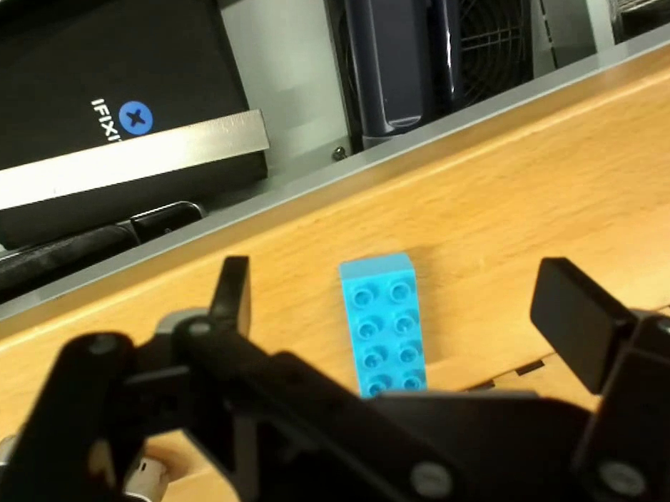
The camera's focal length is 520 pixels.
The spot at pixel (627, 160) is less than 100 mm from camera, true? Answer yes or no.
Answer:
No
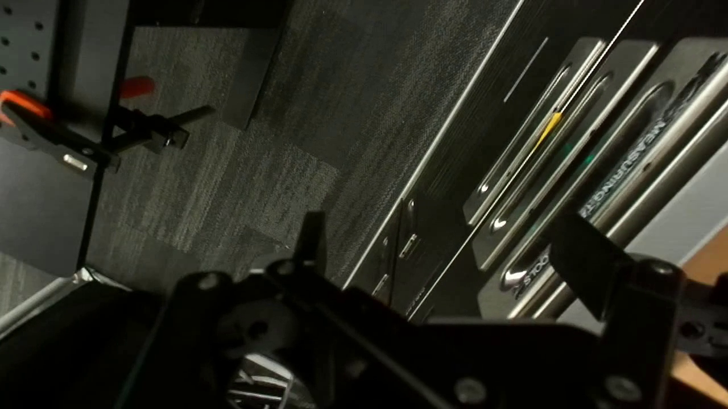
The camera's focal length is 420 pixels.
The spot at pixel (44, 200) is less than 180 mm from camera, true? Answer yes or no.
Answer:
No
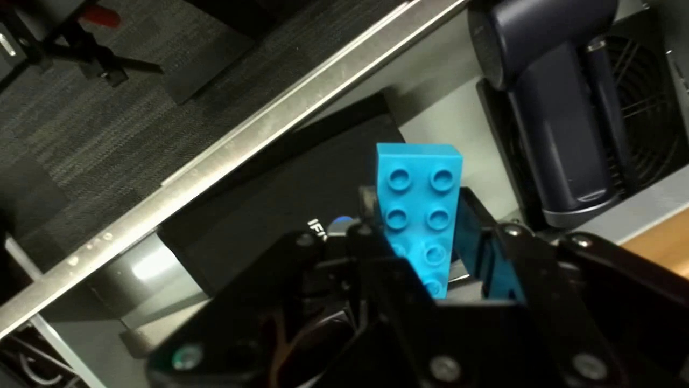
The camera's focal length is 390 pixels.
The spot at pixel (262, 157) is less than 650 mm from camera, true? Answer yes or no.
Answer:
Yes
